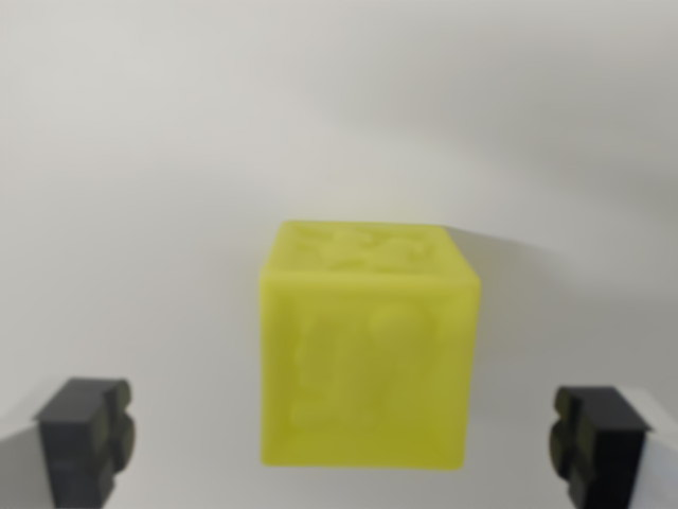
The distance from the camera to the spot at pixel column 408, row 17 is 16 cm.
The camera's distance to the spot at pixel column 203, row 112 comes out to 17 cm.
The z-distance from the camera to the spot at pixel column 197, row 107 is 17 cm.
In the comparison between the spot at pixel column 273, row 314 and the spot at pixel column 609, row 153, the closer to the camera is the spot at pixel column 273, row 314.
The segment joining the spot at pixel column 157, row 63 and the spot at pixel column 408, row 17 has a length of 8 cm.
